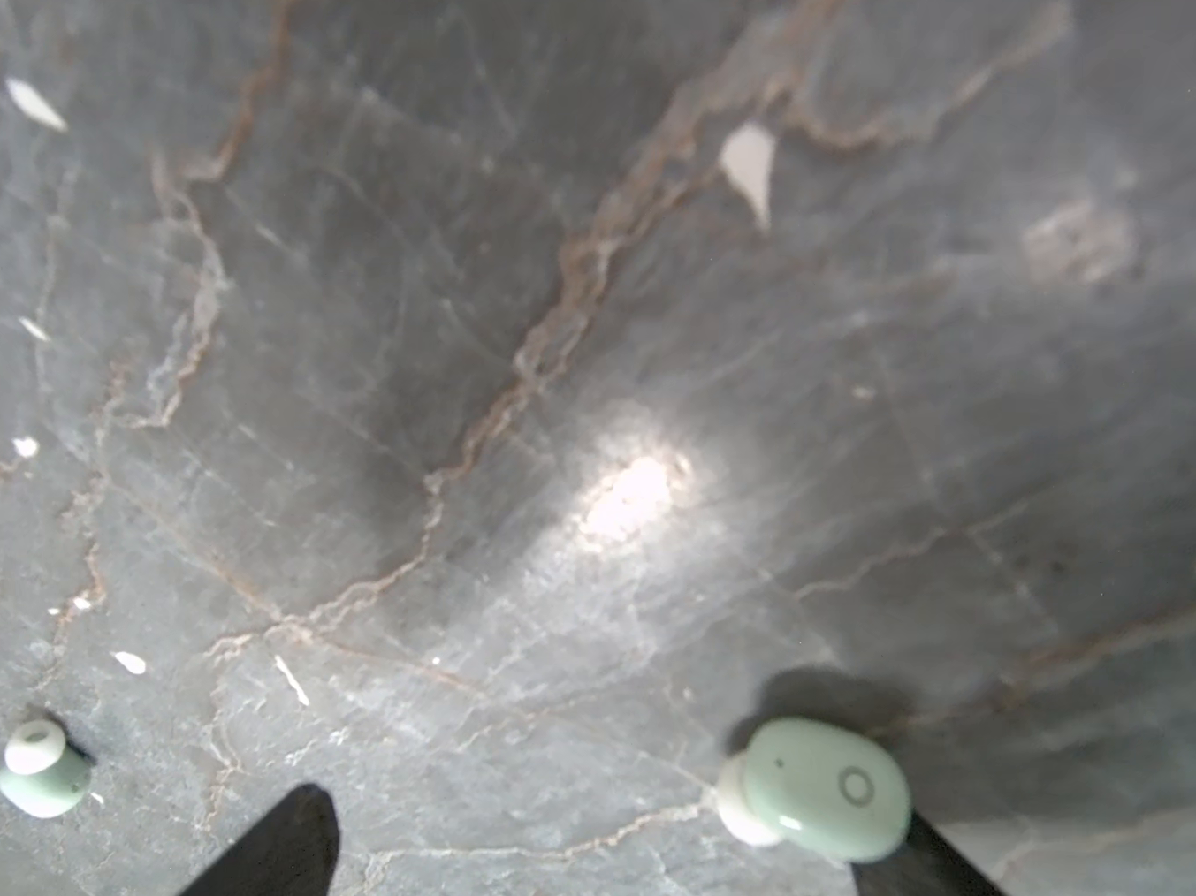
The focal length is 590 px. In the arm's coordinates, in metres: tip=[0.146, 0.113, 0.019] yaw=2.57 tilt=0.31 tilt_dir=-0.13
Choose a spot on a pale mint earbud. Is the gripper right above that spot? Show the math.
Pale mint earbud: at (813, 786)
Going straight down, the gripper lands at: (611, 742)
Offset right in the picture ≈ 0.031 m
Offset up in the picture ≈ 0.015 m (measured in the arm's xy plane; from this camera angle, the point appears below the landing spot)
Picture right, in the arm's axes = (cos(yaw), sin(yaw)) = (cos(2.57), sin(2.57)) = (-0.841, 0.541)
Picture up, in the arm's axes = (-sin(yaw), cos(yaw)) = (-0.541, -0.841)
Move = offset right * picture right + offset up * picture up = 0.031 * (-0.841, 0.541) + 0.015 * (-0.541, -0.841) = (-0.034, 0.004) m
Target = tip + move = (0.146, 0.113) + (-0.034, 0.004) = (0.112, 0.117) m
Length of the move = sqrt((-0.034)^2 + 0.004^2) = 0.034 m
Lined up (within 0.02 m)? 0.034 >= 0.02, so no
